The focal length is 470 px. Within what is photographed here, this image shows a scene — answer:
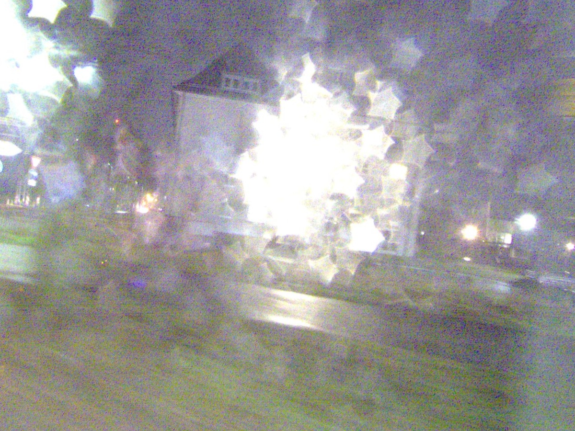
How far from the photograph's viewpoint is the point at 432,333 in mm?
7994

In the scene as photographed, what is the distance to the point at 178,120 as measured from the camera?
41213mm

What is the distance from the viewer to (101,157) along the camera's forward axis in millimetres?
18118

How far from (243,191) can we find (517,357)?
119ft

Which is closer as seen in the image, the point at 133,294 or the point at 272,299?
the point at 133,294

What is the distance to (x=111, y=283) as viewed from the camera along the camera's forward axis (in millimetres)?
8587

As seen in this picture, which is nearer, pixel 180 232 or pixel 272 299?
pixel 272 299

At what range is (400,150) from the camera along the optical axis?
45.8 m

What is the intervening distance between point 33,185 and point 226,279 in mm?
20735

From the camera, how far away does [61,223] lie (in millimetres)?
5571

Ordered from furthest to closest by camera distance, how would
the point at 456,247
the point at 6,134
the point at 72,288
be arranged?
the point at 456,247, the point at 6,134, the point at 72,288

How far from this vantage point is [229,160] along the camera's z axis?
4229 centimetres

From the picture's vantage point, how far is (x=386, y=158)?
4561 centimetres

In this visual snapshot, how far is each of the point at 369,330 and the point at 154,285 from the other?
423cm

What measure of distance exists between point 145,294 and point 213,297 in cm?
127

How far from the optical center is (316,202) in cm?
4412

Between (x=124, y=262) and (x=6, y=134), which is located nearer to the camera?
(x=124, y=262)

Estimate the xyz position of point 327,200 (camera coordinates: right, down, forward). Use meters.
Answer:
(3.61, -1.30, 44.33)

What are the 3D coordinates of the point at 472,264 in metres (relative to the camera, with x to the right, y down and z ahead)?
(15.60, 4.03, 42.48)

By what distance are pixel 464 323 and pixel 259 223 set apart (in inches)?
1338

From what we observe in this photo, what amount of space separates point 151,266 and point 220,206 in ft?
100

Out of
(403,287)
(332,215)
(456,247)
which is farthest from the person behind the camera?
(456,247)

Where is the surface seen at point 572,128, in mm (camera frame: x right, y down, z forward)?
(1567, -463, 2855)
